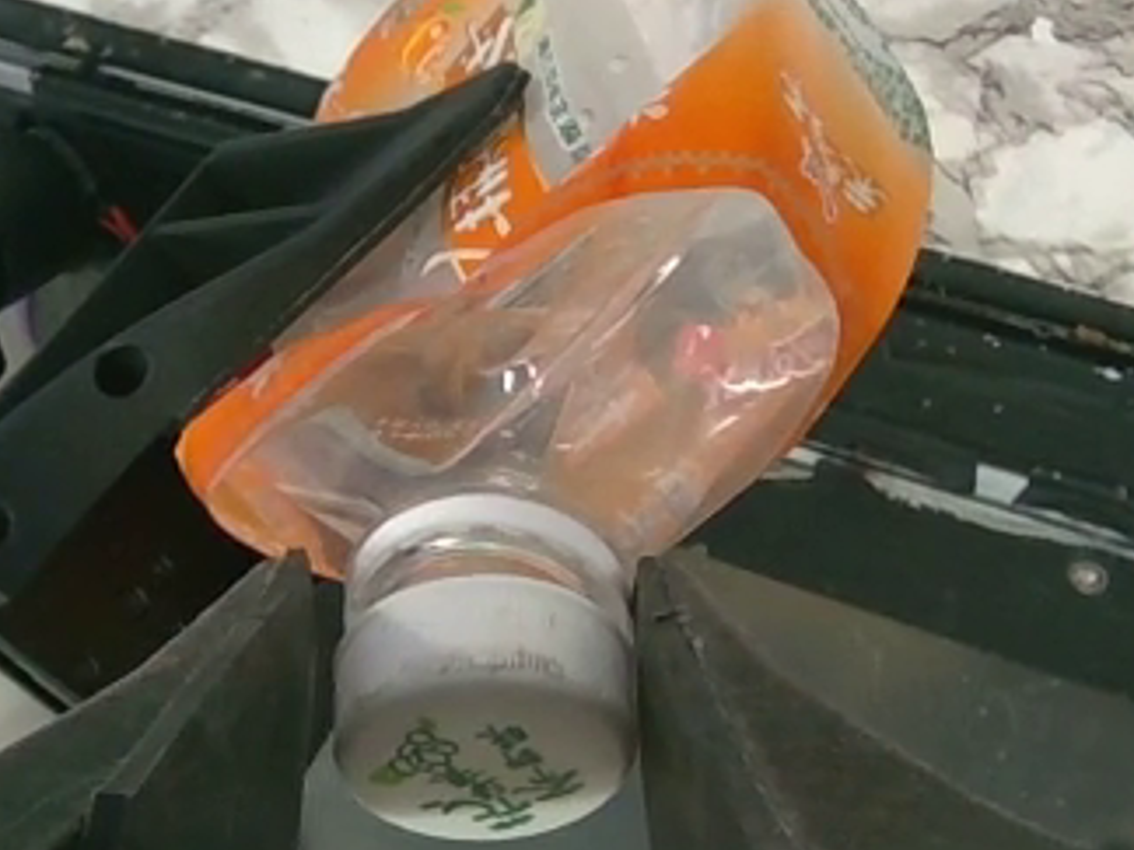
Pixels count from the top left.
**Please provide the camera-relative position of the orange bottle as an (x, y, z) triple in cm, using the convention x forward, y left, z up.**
[16.9, -1.3, 1.3]

